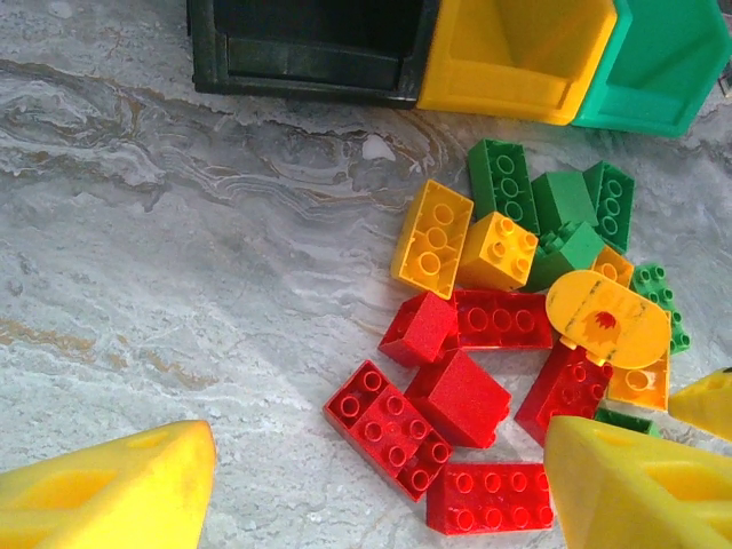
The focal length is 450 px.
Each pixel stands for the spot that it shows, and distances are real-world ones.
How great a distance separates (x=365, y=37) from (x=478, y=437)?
0.248m

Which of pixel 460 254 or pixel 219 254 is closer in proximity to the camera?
pixel 219 254

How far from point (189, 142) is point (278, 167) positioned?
1.87 inches

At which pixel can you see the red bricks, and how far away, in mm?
(440, 429), 225 mm

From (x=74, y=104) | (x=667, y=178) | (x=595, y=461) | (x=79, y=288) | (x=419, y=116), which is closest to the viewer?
(x=595, y=461)

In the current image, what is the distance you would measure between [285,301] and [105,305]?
81 mm

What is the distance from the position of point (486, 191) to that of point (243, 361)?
174mm

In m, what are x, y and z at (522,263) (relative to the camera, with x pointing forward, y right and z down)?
(0.243, 0.082, -0.006)

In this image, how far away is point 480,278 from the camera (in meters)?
0.252

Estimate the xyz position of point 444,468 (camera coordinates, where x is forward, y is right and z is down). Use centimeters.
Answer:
(21.7, 3.5, 9.4)

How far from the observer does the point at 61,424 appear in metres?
0.182

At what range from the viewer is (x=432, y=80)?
251 mm

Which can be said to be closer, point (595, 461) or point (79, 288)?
point (595, 461)

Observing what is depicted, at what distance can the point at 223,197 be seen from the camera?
9.17 inches

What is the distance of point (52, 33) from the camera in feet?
0.731

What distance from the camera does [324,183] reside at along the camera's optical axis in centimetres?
25.7

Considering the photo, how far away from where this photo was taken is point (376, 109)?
28.5 cm

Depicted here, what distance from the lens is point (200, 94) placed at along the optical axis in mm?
243
